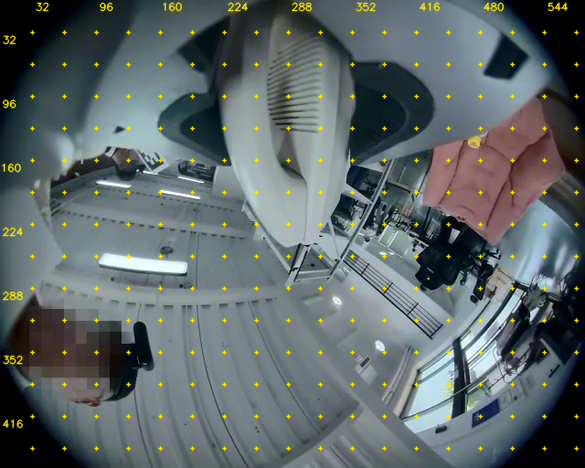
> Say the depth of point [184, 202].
3.89m.
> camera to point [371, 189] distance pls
2.83m.
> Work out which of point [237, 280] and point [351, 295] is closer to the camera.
Point [237, 280].
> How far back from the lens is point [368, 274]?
6.25m.
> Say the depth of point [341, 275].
7.34m.
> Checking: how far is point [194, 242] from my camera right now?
2.54m.
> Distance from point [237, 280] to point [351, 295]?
6.64m.
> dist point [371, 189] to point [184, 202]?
5.45m.
